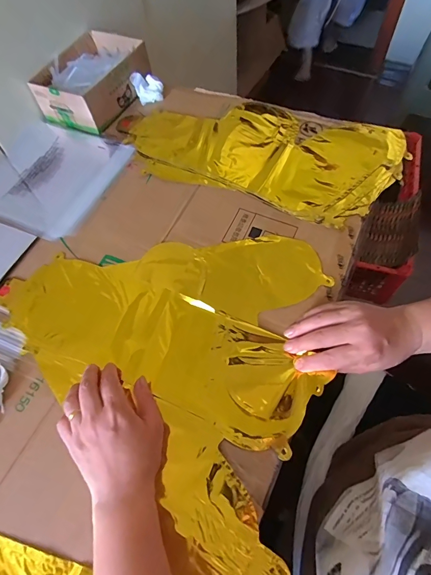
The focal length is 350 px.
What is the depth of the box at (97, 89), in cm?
64.5
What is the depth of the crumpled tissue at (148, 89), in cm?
63.4
